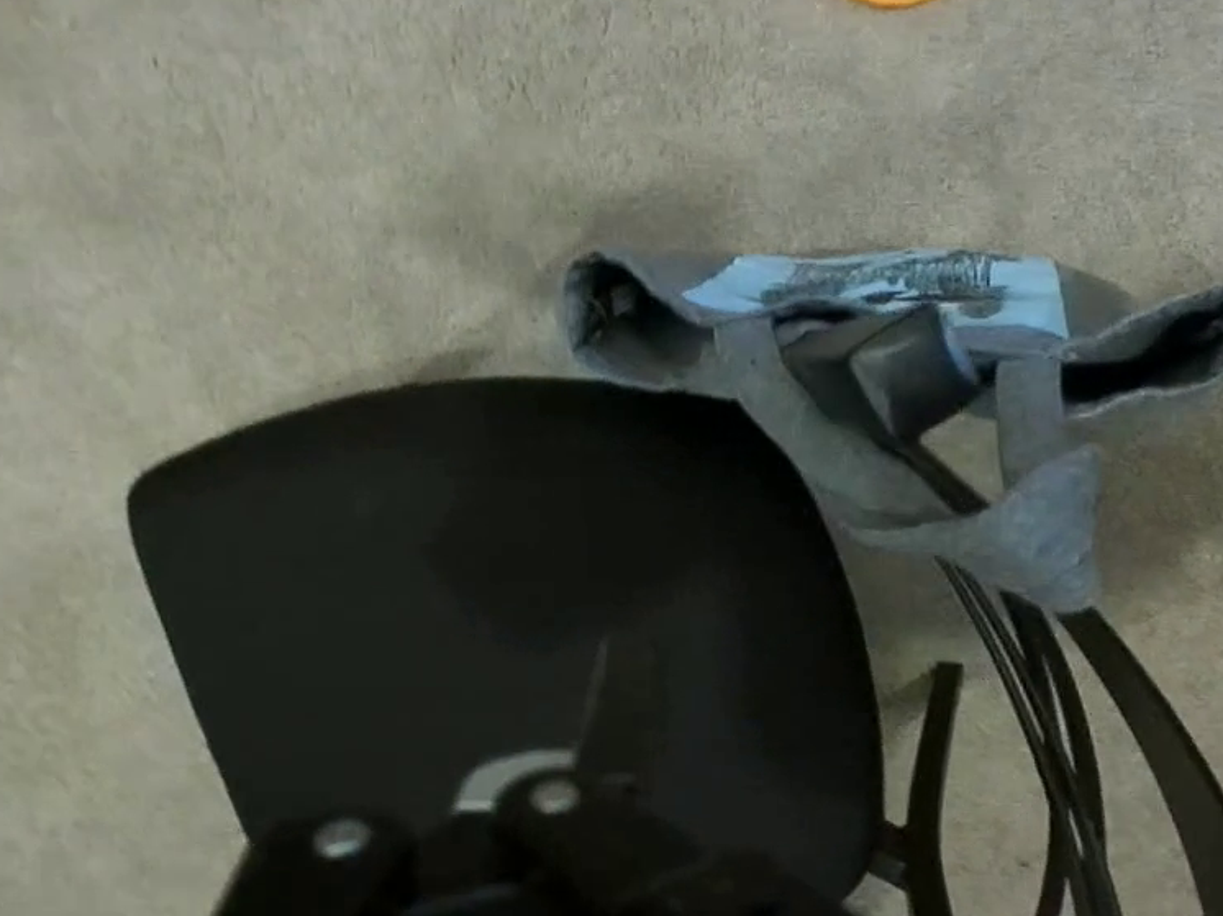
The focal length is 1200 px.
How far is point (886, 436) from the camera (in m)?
0.287
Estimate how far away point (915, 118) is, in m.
1.078
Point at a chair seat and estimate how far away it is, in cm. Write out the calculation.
Pixel: (461, 554)
Endpoints: (146, 580), (867, 654)
Size in the image = √((867 − 146)² + (654 − 580)²) = 725 px
Physical size ≈ 45.4 cm
Depth = focal length × physical size / size in the image = 1200 × 45.4 / 725 = 75.1 cm
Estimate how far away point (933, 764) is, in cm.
100.5
